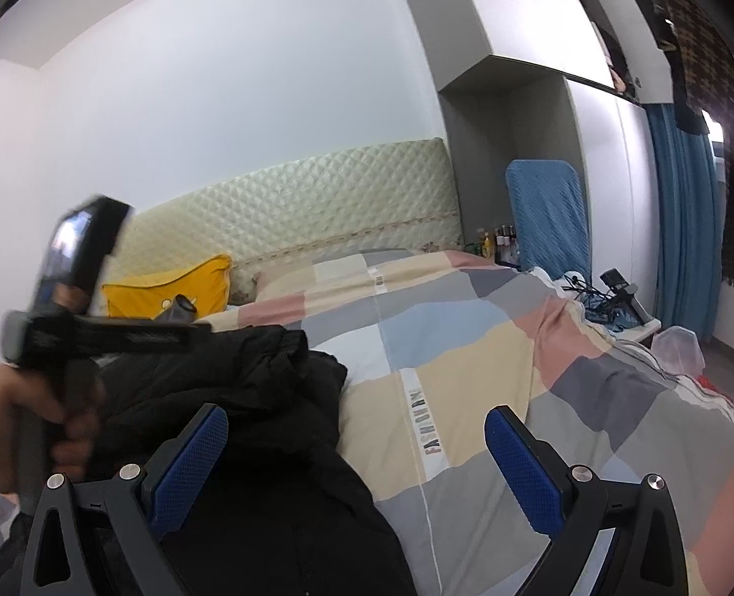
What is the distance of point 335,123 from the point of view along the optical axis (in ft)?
3.839

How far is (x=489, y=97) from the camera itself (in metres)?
1.139

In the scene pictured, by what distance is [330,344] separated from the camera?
60.8cm

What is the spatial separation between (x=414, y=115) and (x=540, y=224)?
2.465ft

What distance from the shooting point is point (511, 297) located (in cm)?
64.0

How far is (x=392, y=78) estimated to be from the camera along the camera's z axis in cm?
115.2

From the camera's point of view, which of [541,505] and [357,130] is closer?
[541,505]

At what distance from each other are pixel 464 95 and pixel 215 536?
1585 millimetres

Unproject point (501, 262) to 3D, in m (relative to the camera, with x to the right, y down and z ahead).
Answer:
(0.600, -0.163, 1.288)

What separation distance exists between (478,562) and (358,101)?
4.811ft

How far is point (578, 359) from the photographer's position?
383 millimetres

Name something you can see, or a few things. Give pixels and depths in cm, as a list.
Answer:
- coat [235, 384]: 32.3 cm
- patchwork quilt [481, 359]: 46.8 cm

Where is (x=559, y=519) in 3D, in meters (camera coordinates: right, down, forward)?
(0.050, 0.055, 0.052)

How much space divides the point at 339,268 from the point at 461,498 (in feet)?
2.705

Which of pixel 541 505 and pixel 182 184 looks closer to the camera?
pixel 541 505

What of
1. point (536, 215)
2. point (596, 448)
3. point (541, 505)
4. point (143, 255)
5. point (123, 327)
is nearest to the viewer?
point (541, 505)

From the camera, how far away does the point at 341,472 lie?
26.3cm

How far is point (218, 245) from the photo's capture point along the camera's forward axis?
3.721 ft
